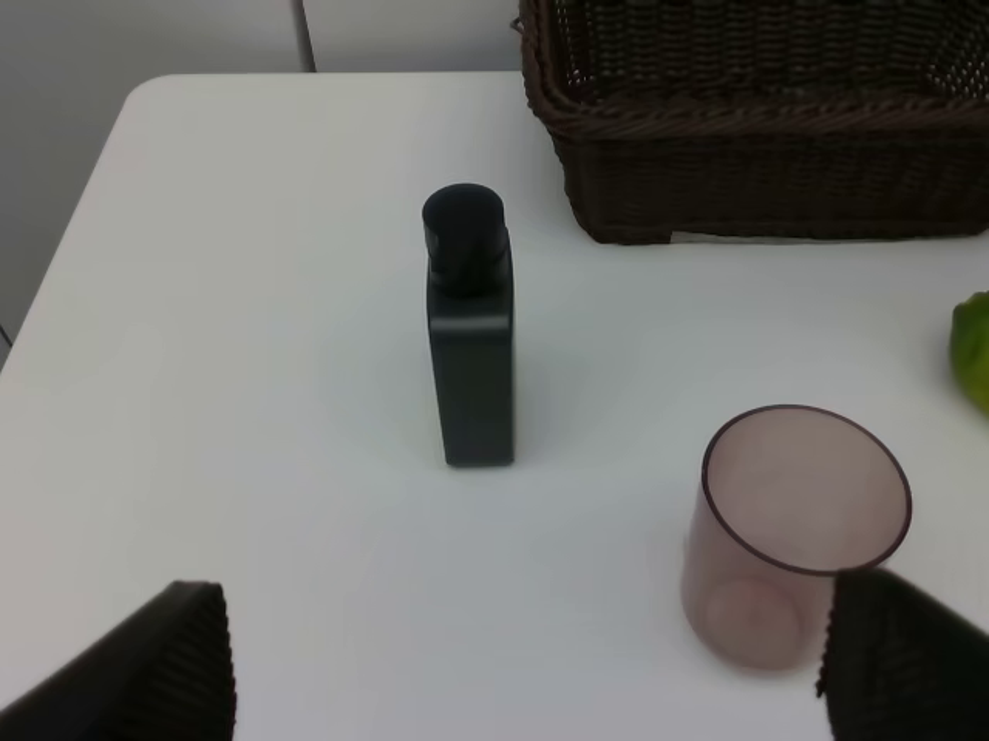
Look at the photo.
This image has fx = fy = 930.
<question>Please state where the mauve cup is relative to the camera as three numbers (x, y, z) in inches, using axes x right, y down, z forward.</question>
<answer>4.5, 1.9, 13.9</answer>
